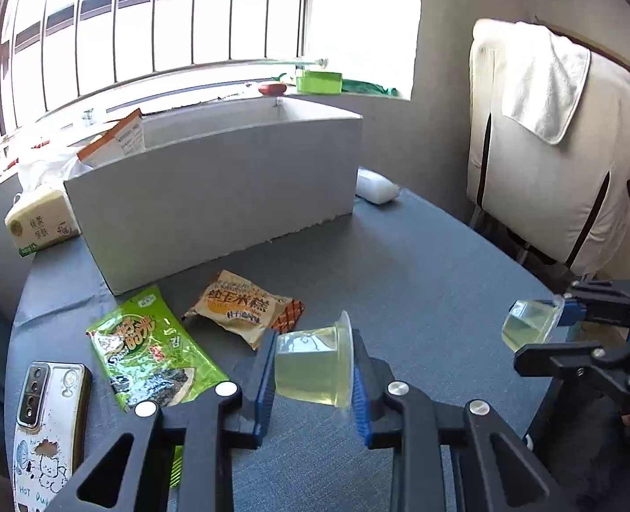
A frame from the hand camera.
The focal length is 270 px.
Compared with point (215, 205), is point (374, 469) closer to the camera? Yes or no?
Yes.
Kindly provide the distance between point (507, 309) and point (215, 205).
Roughly 29.3 cm.
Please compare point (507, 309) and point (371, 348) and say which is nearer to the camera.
Point (371, 348).
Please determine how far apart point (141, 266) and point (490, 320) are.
Roughly 31.9 cm.
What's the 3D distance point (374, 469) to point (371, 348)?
Roughly 8.7 cm.
